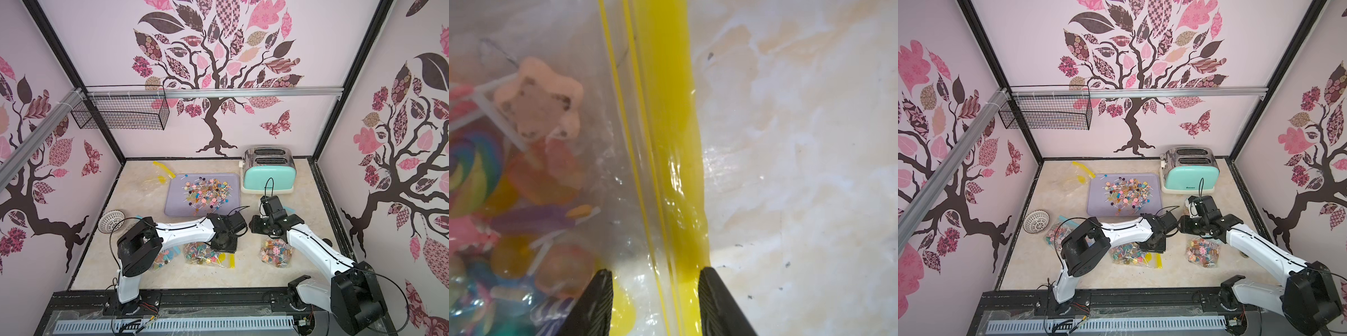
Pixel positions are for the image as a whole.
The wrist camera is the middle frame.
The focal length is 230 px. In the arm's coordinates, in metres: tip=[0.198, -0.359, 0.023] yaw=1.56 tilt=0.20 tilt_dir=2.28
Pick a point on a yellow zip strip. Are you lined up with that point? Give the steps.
Yellow zip strip: at (662, 98)
Spot straight below the gripper: (648, 263)
Offset right in the image ≈ 0.005 m
Offset up in the image ≈ 0.070 m
Image right, in the arm's axes = (cos(yaw), sin(yaw)) = (cos(1.56), sin(1.56)) = (0.011, 1.000)
Image up, in the arm's axes = (-sin(yaw), cos(yaw)) = (-1.000, 0.011)
Move = offset right · image right + offset up · image up = 0.005 · (0.011, 1.000) + 0.070 · (-1.000, 0.011) = (-0.070, 0.006) m
New position = tip + move = (0.198, -0.359) + (-0.070, 0.006) = (0.128, -0.353) m
Distance to move = √((-0.070)² + 0.006²) = 0.070 m
Lined up (within 0.02 m)? 0.070 ≥ 0.02, so no
